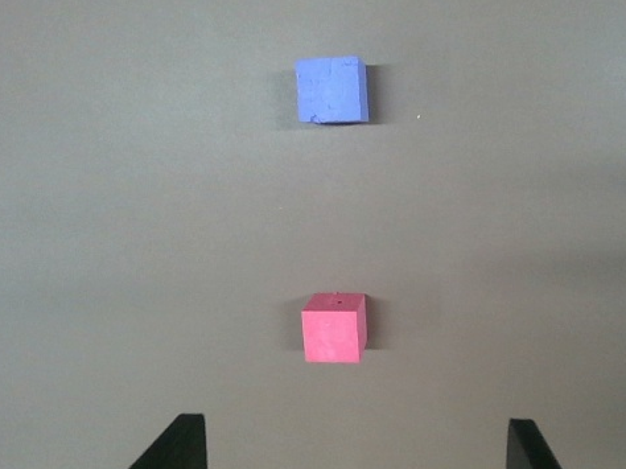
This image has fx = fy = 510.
Input: Which direction, right or left, would the pinkish-red cube at <334, 315> travel in this view if relocated farther from the gripper on the same side?
Output: left
Input: If this picture were rotated 90 degrees clockwise, which of the pinkish-red cube at <334, 315> or the purple-blue cube at <330, 83> would be further left?
Output: the pinkish-red cube
